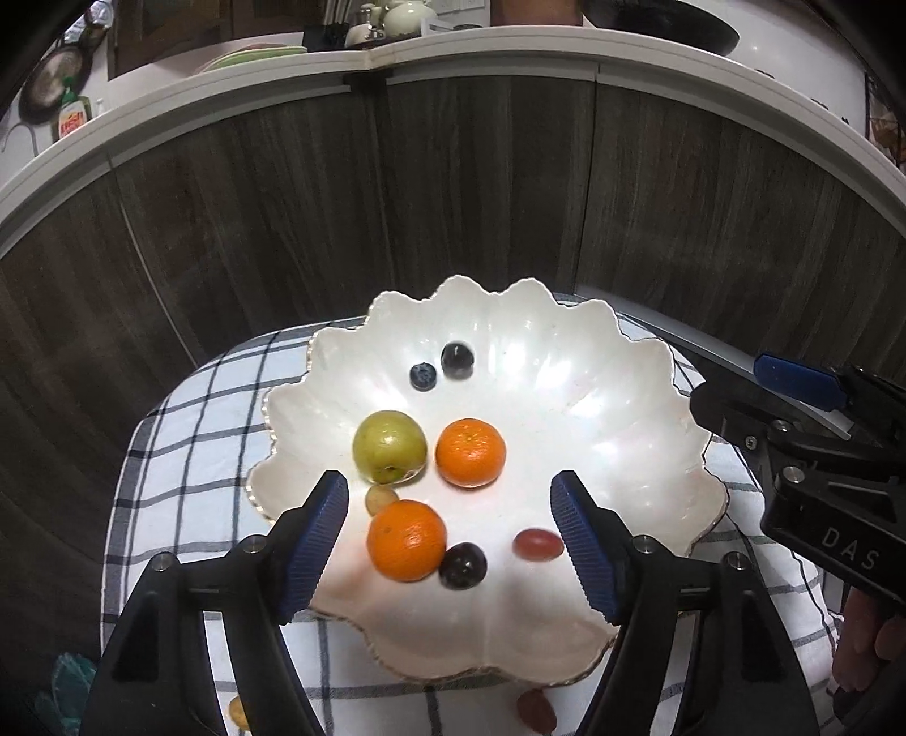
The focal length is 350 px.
Is the green fruit at [388, 443] too wide to go between the gripper's fingers at their full opening of 2 centimetres?
yep
Going from the checked cloth at [193, 450] to the green fruit at [388, 443], what are the camera-frame left/right, up/down and forward/back distances?
19.6 centimetres to the right, then 2.5 centimetres up, then 4.7 centimetres back
The white scalloped bowl at [573, 394] stays put; if you carried the green fruit at [388, 443] there, would you move it right or left across the image?
right
i want the blueberry at [457, 361] where the white scalloped bowl at [573, 394] is. how far left/right, up/down and forward/back in camera terms?
9.3 centimetres to the right, then 2.7 centimetres down, then 1.7 centimetres back
